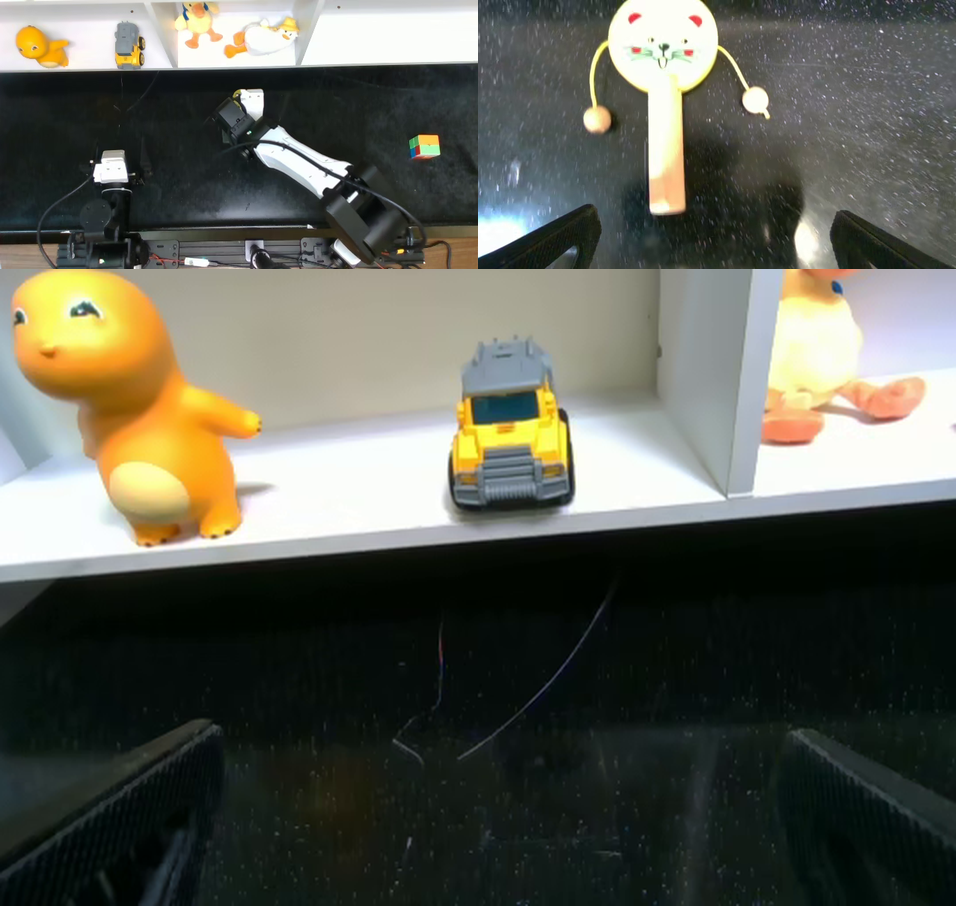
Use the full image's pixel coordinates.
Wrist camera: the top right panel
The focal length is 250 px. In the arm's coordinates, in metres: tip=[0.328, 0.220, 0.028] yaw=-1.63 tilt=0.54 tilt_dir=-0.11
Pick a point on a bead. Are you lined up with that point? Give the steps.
Bead: pixel (598, 119)
Going straight down, the gripper lands at: (715, 201)
Gap right in the image ~ -0.053 m
Gap up in the image ~ 0.038 m
Image right, in the arm's axes = (cos(yaw), sin(yaw)) = (cos(-1.63), sin(-1.63)) = (-0.059, -0.998)
Image up, in the arm's axes = (-sin(yaw), cos(yaw)) = (0.998, -0.059)
Move = gap right * image right + gap up * image up = -0.053 * (-0.059, -0.998) + 0.038 * (0.998, -0.059) = (0.041, 0.051) m
Target = tip + move = (0.328, 0.220) + (0.041, 0.051) = (0.369, 0.271) m
Distance to move = sqrt(0.041**2 + 0.051**2) = 0.065 m
Lined up (within 0.02 m)? 0.065 >= 0.02, so no
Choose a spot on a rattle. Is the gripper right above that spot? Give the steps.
Rattle: pixel (665, 105)
Going straight down, the gripper lands at: (715, 201)
Gap right in the image ~ -0.022 m
Gap up in the image ~ 0.043 m
Image right, in the arm's axes = (cos(yaw), sin(yaw)) = (cos(-1.63), sin(-1.63)) = (-0.059, -0.998)
Image up, in the arm's axes = (-sin(yaw), cos(yaw)) = (0.998, -0.059)
Move = gap right * image right + gap up * image up = -0.022 * (-0.059, -0.998) + 0.043 * (0.998, -0.059) = (0.044, 0.019) m
Target = tip + move = (0.328, 0.220) + (0.044, 0.019) = (0.372, 0.239) m
Distance to move = sqrt(0.044**2 + 0.019**2) = 0.048 m
Lined up (within 0.02 m)? 0.048 >= 0.02, so no
